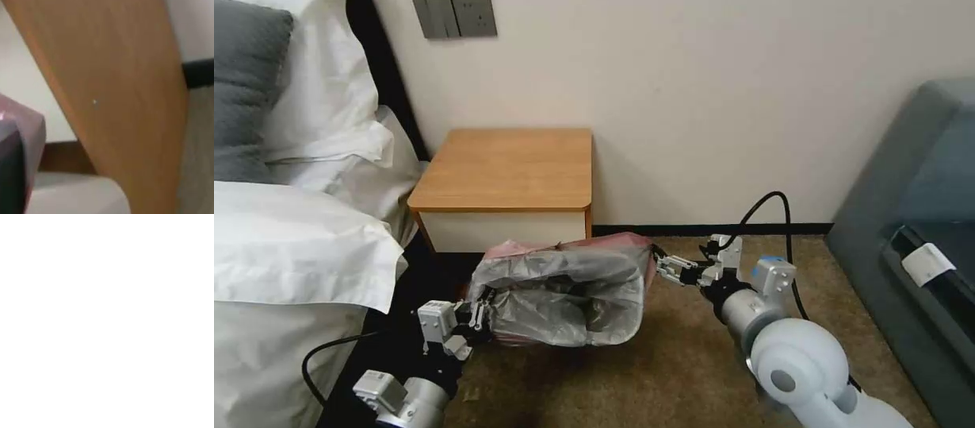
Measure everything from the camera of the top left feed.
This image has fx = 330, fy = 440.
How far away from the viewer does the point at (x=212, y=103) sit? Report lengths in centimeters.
66.0 centimeters
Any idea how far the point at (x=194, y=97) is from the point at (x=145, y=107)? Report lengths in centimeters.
23.7 centimeters
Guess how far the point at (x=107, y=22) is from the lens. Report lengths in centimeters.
40.4 centimeters
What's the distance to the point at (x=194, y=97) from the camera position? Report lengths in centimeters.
69.0 centimeters
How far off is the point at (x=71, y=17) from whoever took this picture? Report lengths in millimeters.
339 millimeters
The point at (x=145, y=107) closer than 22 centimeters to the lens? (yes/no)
no
